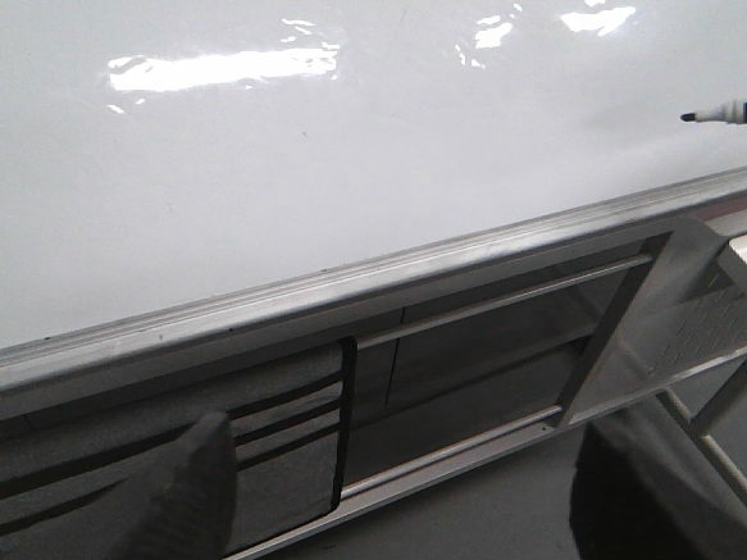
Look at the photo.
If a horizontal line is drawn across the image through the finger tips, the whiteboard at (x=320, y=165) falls above it.
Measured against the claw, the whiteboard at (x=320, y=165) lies left.
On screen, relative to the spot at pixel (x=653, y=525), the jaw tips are higher.
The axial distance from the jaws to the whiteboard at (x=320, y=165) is 23.7 centimetres.
